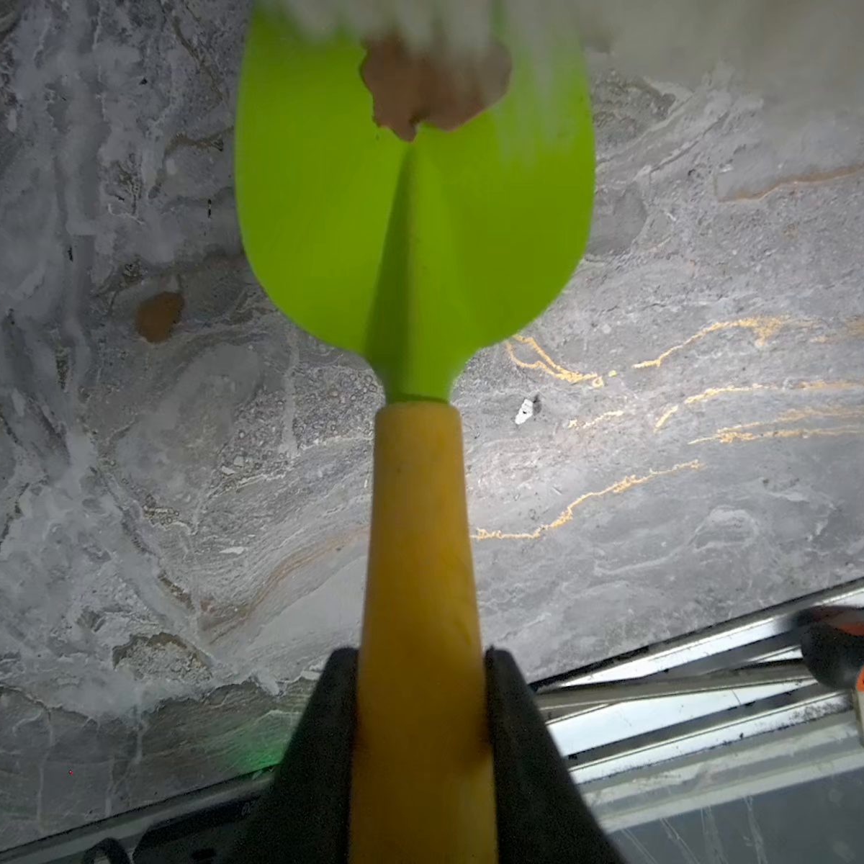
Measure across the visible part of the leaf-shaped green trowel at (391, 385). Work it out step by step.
True span ~ 10.7 cm
Endpoints: (350, 824), (416, 135)
Apparent span = sqrt((416 - 350)**2 + (824 - 135)**2) = 692 px
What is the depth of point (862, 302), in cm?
18.0
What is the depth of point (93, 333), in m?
0.21
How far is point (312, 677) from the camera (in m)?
0.24
